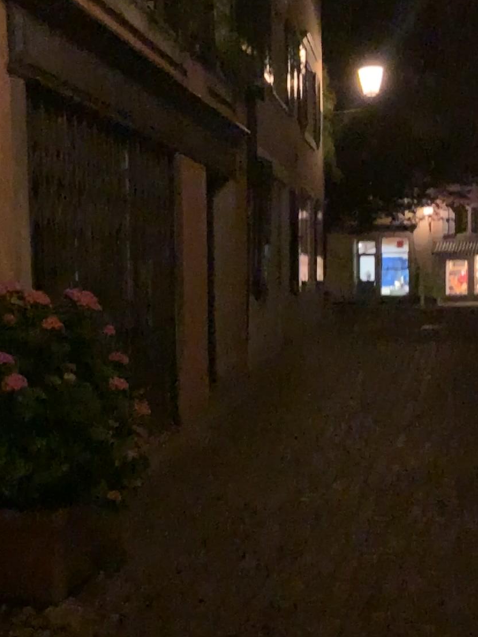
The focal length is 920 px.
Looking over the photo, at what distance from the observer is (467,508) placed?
4884 mm

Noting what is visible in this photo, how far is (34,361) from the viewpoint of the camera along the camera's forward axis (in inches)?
152

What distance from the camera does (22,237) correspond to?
441cm

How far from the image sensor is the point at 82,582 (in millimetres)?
3952

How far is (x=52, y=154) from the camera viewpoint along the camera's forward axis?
15.7ft

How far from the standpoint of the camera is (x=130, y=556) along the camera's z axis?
4.31 m

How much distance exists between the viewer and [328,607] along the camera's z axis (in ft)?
12.2
